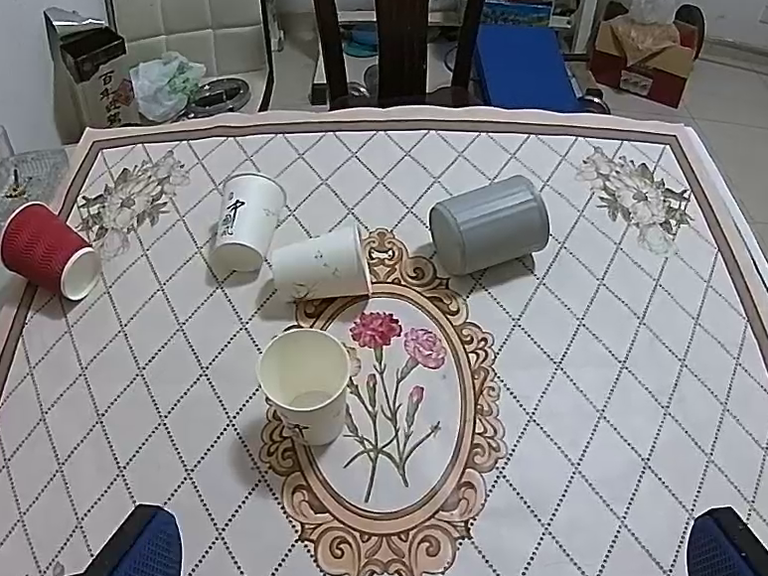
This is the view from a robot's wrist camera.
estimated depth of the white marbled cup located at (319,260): 57.4cm.
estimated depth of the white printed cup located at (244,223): 60.4cm.
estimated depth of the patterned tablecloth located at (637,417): 55.6cm.
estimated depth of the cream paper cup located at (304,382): 48.9cm.
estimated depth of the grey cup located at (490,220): 59.8cm.
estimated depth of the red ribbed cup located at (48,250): 56.2cm.
